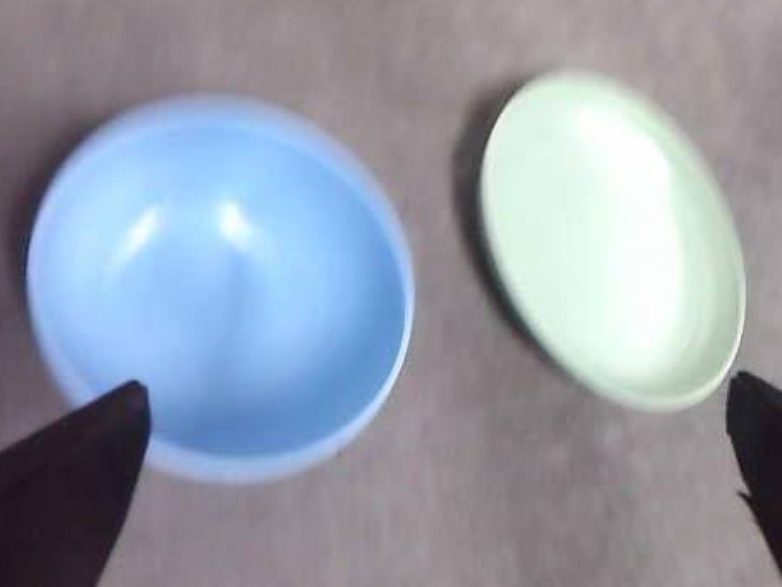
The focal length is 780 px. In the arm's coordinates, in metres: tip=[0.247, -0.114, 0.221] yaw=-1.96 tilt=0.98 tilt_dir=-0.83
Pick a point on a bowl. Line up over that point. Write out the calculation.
Bowl: at (219, 288)
Spot straight below the gripper: (136, 531)
Gap right in the image ~ 0.016 m
Gap up in the image ~ 0.095 m
Image right, in the arm's axes = (cos(yaw), sin(yaw)) = (cos(-1.96), sin(-1.96)) = (-0.379, -0.925)
Image up, in the arm's axes = (-sin(yaw), cos(yaw)) = (0.925, -0.379)
Move = gap right * image right + gap up * image up = 0.016 * (-0.379, -0.925) + 0.095 * (0.925, -0.379) = (0.082, -0.051) m
Target = tip + move = (0.247, -0.114) + (0.082, -0.051) = (0.329, -0.165) m
Distance to move = sqrt(0.082**2 + (-0.051)**2) = 0.097 m
Lined up before moving (within 0.02 m)? 0.097 >= 0.02, so no
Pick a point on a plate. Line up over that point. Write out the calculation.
Plate: at (610, 240)
Spot straight below the gripper: (136, 531)
Gap right in the image ~ 0.241 m
Gap up in the image ~ 0.172 m
Image right, in the arm's axes = (cos(yaw), sin(yaw)) = (cos(-1.96), sin(-1.96)) = (-0.379, -0.925)
Image up, in the arm's axes = (-sin(yaw), cos(yaw)) = (0.925, -0.379)
Move = gap right * image right + gap up * image up = 0.241 * (-0.379, -0.925) + 0.172 * (0.925, -0.379) = (0.068, -0.288) m
Target = tip + move = (0.247, -0.114) + (0.068, -0.288) = (0.315, -0.402) m
Distance to move = sqrt(0.068**2 + (-0.288)**2) = 0.296 m
Lined up before moving (within 0.02 m)? 0.296 >= 0.02, so no
